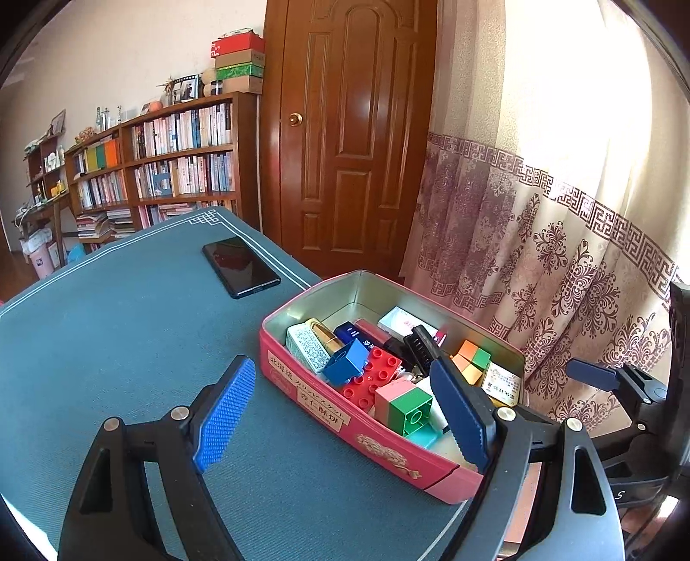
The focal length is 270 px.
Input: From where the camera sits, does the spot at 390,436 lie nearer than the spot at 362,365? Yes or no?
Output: Yes
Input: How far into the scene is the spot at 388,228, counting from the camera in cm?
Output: The spot at 388,228 sits about 143.7 cm away.
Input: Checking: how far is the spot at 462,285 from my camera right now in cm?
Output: It's about 68.2 cm away.
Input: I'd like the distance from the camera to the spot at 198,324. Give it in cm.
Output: 29.8 cm from the camera.
